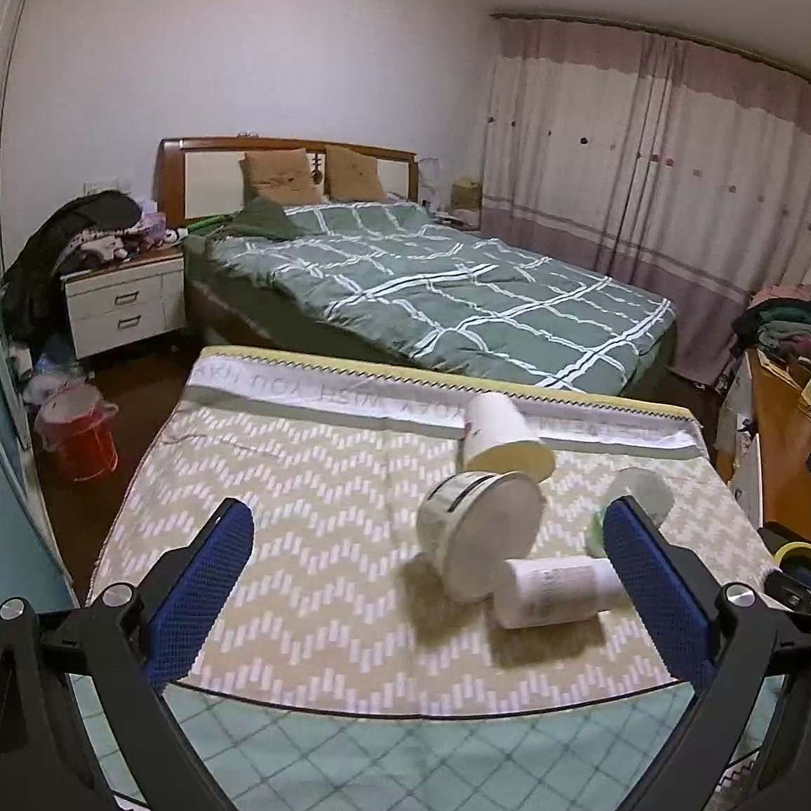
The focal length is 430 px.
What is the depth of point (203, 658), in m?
0.19
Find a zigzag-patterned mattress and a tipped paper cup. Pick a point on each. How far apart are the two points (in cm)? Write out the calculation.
Zigzag-patterned mattress: at (301, 485), depth ≈ 33.9 cm
Tipped paper cup: at (500, 439), depth ≈ 35.5 cm
Offset in the image plane ≈ 16.9 cm
Depth offset = 35.5 - 33.9 = 1.6 cm
Total distance = sqrt(offset in the image plane^2 + depth offset^2) = sqrt(16.9^2 + 1.6^2) = 17.0 cm
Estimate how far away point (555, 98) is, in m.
2.72
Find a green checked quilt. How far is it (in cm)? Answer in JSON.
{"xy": [426, 273], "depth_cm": 156.5}
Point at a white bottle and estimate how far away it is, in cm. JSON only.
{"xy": [557, 589], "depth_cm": 23.8}
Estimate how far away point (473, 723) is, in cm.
19.0
